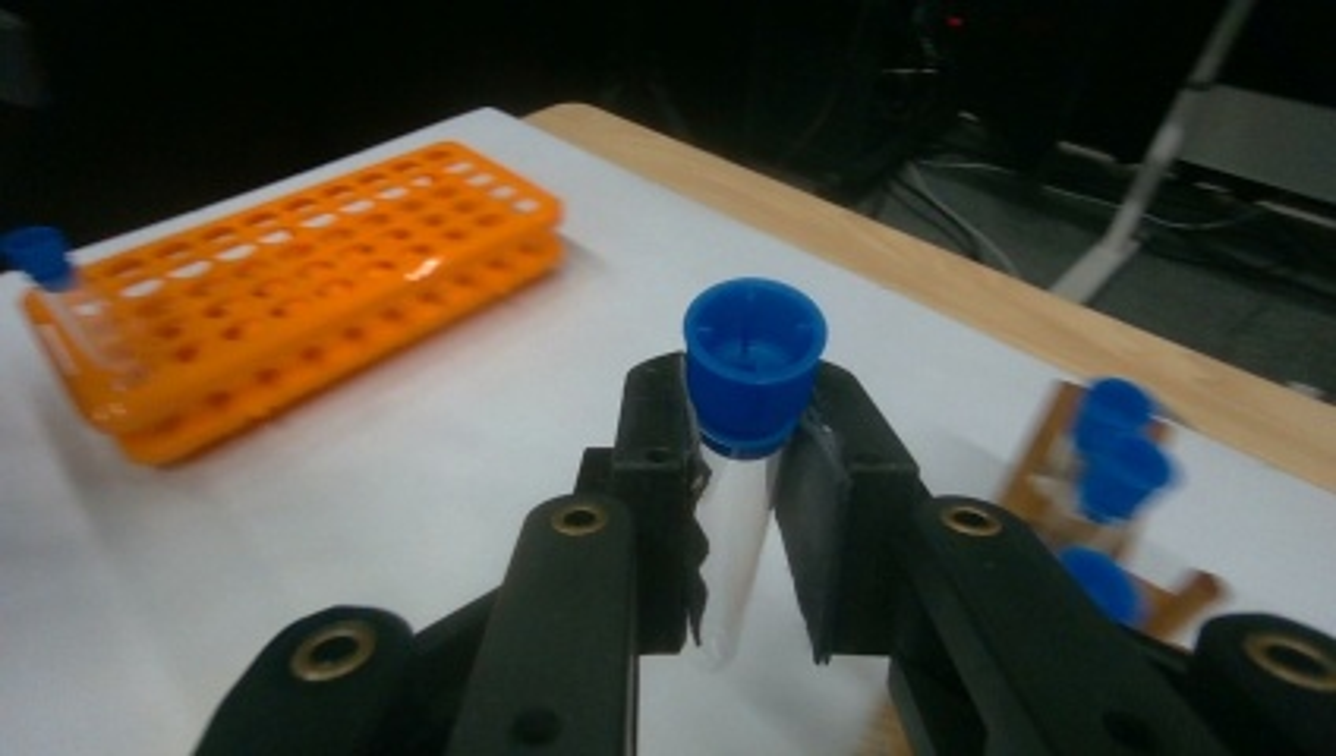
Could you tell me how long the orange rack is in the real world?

~0.241 metres

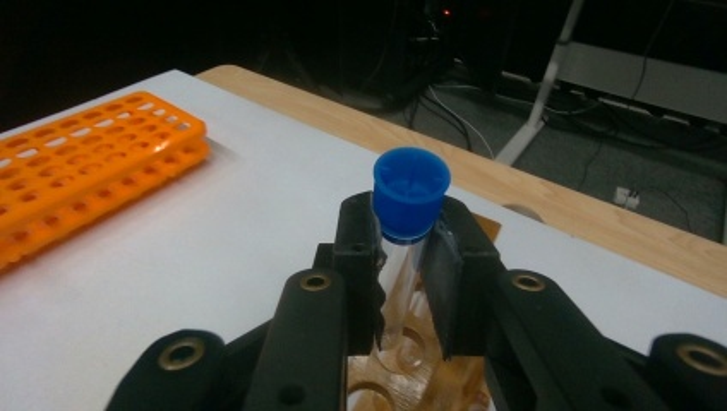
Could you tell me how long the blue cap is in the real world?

~0.019 metres

